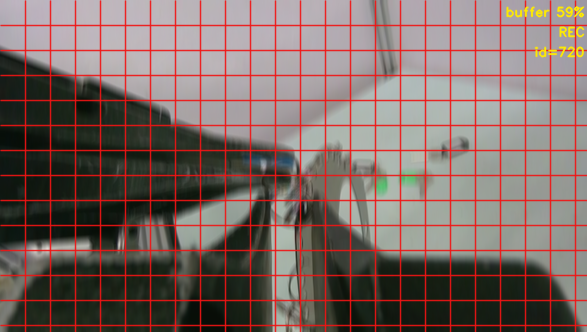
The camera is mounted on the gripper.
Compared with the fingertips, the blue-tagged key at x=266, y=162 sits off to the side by 1.2 cm to the left.
